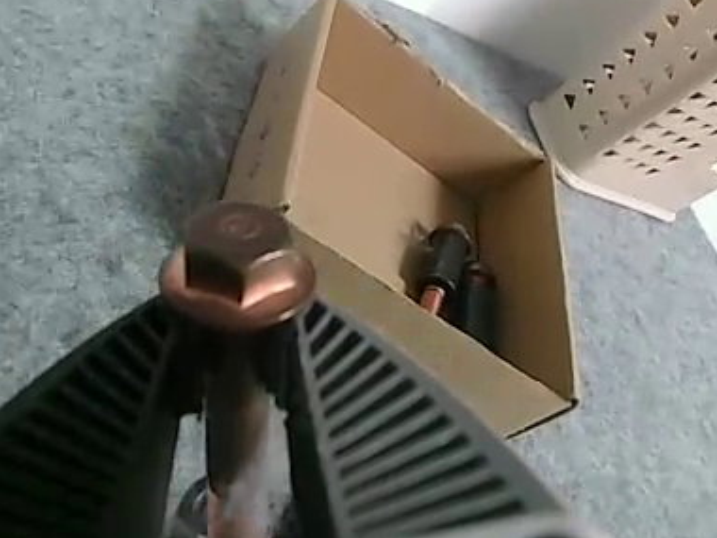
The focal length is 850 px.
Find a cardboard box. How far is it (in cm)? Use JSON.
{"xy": [370, 151], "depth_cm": 43.5}
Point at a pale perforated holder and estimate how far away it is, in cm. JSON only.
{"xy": [710, 85], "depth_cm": 49.4}
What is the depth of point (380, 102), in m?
0.436
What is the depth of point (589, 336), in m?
0.468
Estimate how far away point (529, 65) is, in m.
0.634
